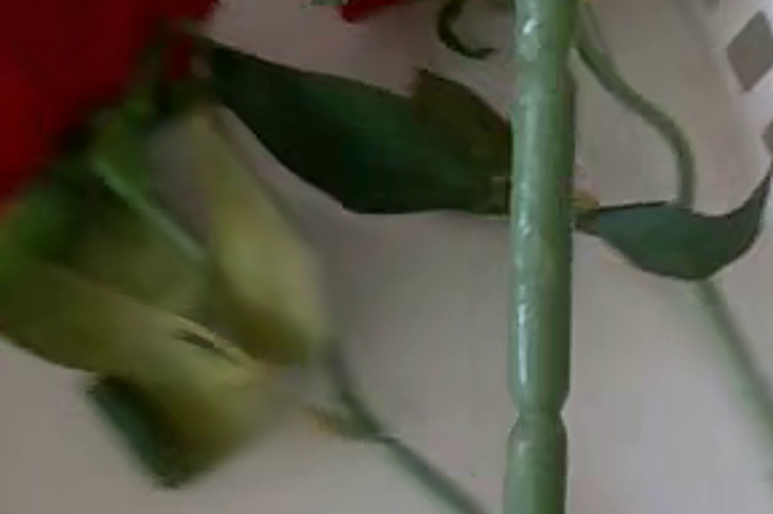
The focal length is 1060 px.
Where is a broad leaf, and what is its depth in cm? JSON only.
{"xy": [653, 239], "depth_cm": 24.5}
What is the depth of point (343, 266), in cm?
25.7
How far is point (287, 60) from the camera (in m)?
0.263
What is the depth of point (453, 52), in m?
0.270
